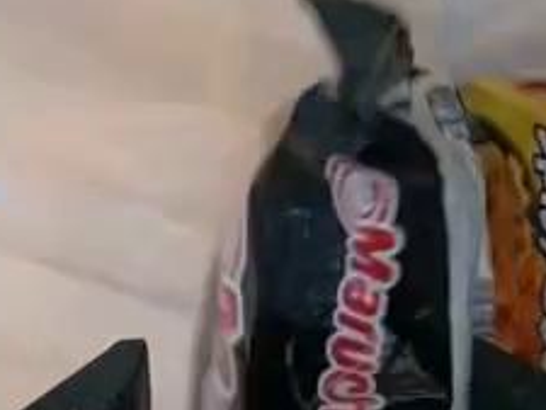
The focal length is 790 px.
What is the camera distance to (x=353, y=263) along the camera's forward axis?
0.126 metres

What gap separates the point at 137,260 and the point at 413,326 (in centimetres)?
11.9

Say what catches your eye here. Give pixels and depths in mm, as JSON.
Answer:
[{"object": "dark packet", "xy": [350, 374], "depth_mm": 125}]

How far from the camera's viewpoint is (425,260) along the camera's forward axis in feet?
0.412

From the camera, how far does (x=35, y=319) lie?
23.3cm

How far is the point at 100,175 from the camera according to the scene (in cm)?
22.8

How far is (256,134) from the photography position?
219 mm

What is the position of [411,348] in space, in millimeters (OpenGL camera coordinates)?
(22, -23, -124)

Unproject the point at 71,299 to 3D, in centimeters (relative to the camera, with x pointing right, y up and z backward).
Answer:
(-6.0, -2.8, -23.1)

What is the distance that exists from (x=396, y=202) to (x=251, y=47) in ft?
0.345

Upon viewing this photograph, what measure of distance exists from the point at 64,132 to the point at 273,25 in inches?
2.68

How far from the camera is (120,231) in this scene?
227mm

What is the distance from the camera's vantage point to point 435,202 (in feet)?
0.418

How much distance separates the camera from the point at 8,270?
23.4 cm

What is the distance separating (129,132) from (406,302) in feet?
0.408
